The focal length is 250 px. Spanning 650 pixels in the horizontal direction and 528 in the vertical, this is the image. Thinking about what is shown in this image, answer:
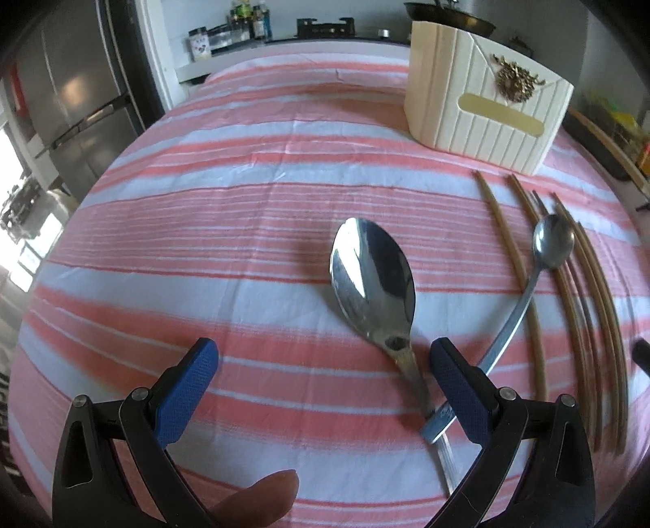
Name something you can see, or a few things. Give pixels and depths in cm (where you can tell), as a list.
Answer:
- large steel spoon [374,280]: 11.8 cm
- small long-handled spoon [553,244]
- cream utensil box [484,110]: 15.4 cm
- red-and-white striped cloth [203,195]: 17.7 cm
- fridge [73,102]

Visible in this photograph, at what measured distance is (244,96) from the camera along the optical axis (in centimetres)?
31.2

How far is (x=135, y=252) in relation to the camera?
0.491 feet

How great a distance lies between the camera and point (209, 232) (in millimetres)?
155

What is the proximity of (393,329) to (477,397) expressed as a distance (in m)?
0.054

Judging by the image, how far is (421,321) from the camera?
117 mm

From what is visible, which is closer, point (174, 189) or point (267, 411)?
point (267, 411)

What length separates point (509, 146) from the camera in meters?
0.172

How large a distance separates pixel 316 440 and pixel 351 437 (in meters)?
0.015

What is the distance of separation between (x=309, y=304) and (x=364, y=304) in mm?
28

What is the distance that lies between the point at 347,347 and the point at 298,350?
0.023m

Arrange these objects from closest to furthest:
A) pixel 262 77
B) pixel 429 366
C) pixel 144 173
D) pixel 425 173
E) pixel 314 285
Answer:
pixel 429 366 → pixel 314 285 → pixel 425 173 → pixel 144 173 → pixel 262 77

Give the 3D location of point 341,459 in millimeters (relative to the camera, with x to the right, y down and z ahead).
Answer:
(8, 81, 84)

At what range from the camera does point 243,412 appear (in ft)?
0.315

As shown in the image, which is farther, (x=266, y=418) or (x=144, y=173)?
(x=144, y=173)

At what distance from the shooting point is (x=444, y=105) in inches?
6.50

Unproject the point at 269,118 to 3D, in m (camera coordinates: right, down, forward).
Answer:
(-0.060, -0.171, 0.246)

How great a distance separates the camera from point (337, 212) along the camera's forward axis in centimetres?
15.9
